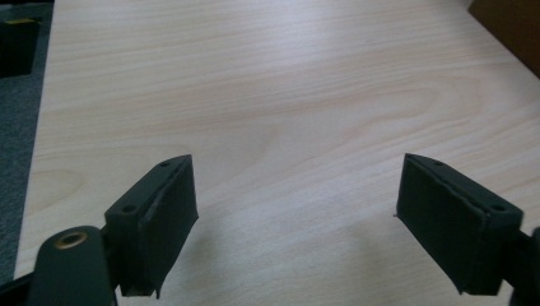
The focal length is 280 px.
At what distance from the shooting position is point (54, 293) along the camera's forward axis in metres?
0.048

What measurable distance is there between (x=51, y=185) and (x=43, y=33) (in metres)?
1.210

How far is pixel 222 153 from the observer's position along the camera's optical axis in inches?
5.26

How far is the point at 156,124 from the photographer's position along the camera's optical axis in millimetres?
140

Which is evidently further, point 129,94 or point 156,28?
point 156,28

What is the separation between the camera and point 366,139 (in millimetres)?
141

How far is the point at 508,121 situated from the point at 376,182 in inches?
3.46

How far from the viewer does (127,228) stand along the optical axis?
63 millimetres

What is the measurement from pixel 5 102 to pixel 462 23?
3.756ft

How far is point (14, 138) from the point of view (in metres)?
0.780

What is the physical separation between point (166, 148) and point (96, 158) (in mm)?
32

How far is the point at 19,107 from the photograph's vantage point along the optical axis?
0.832 m

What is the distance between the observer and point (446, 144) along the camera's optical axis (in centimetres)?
14.0

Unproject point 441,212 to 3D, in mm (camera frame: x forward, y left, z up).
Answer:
(75, -47, -16)

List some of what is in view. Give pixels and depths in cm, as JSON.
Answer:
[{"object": "box", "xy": [508, 24], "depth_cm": 17.4}]

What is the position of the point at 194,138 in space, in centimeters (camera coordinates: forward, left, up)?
(13.7, 3.8, 0.7)

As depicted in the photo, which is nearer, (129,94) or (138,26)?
(129,94)

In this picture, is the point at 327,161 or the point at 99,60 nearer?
the point at 327,161
